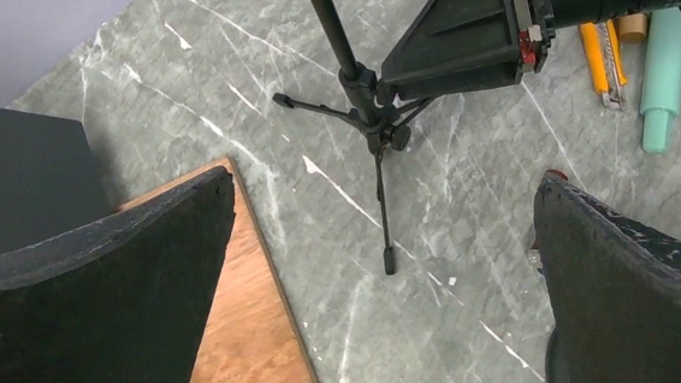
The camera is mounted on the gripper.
### What direction, left or right, puts the gripper in line with the teal tube?
right

### how far till the fingertips are even with the wooden board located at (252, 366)
Answer in cm.
2.6

### How far ahead, along the approach direction, is the teal tube from the gripper fingers (cm)?
20.7

### For alignment with the wooden board, would you move the gripper left or right?
left

